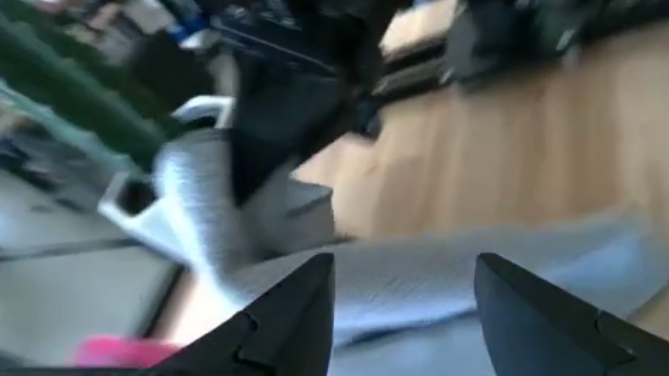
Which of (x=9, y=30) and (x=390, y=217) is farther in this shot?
(x=390, y=217)

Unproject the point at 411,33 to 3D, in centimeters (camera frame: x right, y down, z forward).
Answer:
(9.7, -19.1, 56.0)

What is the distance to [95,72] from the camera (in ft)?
1.09

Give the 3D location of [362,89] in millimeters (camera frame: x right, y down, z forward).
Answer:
(16, -53, 246)

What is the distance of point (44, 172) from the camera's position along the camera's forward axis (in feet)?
11.59

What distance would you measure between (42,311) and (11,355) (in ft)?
0.93

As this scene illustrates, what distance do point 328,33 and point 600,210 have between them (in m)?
0.21

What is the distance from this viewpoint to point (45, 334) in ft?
9.17

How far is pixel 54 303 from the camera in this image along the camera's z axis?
3010 mm

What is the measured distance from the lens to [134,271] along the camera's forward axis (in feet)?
8.71

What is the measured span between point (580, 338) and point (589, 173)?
0.930 ft

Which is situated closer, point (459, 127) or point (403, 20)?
point (459, 127)

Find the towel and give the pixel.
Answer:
[431, 272]

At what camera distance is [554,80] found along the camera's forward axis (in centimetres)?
38.1

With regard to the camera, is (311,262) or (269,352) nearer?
(269,352)

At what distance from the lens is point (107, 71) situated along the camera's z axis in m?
0.34

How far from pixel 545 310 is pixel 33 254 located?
4374mm

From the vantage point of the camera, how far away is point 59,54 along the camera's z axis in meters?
0.32
